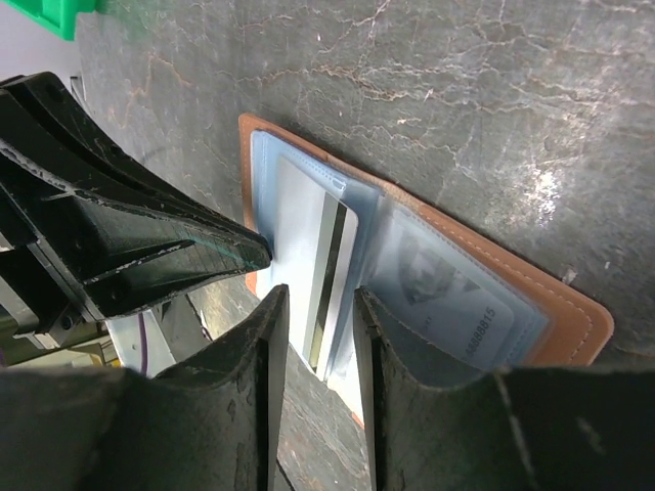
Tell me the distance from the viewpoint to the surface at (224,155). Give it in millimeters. Around 231mm.
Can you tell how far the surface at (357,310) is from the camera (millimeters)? Around 123mm.
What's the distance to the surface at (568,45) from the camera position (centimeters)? Around 9cm.
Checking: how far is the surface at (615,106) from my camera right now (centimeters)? Around 8cm.
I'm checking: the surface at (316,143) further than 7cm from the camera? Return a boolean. True
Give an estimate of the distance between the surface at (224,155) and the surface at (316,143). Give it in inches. Around 4in.
